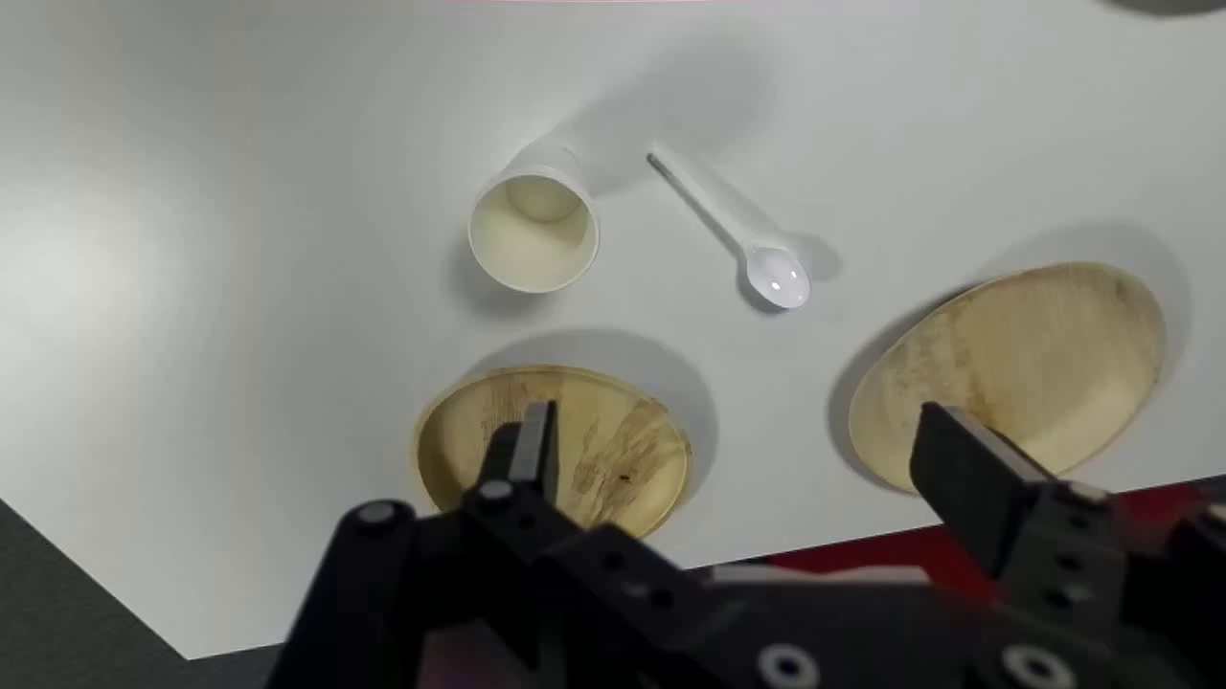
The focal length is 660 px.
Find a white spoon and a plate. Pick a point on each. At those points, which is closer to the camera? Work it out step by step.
White spoon: at (777, 274), depth ≈ 49.5 cm
Plate: at (1032, 352), depth ≈ 55.7 cm
Comparison: 49.5 < 55.7
Closer: white spoon
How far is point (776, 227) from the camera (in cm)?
49.3
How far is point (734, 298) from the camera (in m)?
0.527
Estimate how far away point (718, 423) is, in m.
0.603
